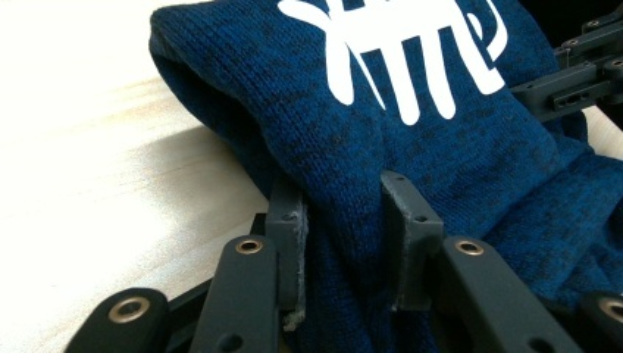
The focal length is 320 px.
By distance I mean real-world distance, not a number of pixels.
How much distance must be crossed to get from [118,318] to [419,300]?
2.54 inches

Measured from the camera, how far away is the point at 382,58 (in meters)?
0.111

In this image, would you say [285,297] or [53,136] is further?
[53,136]

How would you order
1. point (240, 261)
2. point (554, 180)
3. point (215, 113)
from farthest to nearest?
point (554, 180) > point (215, 113) > point (240, 261)

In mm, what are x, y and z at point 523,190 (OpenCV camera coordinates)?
(101, 7, 152)

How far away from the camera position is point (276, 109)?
0.077m

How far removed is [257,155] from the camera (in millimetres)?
101

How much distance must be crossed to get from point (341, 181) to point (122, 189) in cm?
7.6

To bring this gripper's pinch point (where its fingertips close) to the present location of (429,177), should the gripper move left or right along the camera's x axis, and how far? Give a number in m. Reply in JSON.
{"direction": "right", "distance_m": 0.036}

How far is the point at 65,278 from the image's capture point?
0.090 metres

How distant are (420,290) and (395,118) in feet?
0.200

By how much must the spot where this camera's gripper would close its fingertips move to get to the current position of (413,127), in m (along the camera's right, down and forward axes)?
(0.029, -0.026, 0.006)

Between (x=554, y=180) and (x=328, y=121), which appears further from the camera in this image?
(x=554, y=180)

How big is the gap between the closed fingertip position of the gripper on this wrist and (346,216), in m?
0.031

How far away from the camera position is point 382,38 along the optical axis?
111mm

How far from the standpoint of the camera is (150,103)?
126 millimetres

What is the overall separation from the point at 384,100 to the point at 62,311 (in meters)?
0.116

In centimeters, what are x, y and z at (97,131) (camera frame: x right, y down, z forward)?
(-7.6, -1.6, 11.3)

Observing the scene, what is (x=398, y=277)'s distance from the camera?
0.252ft

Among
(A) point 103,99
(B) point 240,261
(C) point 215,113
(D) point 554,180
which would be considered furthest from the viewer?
(D) point 554,180

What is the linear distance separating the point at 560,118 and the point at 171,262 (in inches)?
9.14

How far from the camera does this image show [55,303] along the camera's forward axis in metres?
0.086

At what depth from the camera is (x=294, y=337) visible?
0.292 feet

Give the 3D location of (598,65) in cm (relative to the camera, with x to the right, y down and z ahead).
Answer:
(14.7, -5.7, 16.2)

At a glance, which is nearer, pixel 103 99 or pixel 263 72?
pixel 263 72

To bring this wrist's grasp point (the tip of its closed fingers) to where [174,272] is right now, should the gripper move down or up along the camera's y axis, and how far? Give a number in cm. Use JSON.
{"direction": "down", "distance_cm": 2.3}

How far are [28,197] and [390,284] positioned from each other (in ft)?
0.358
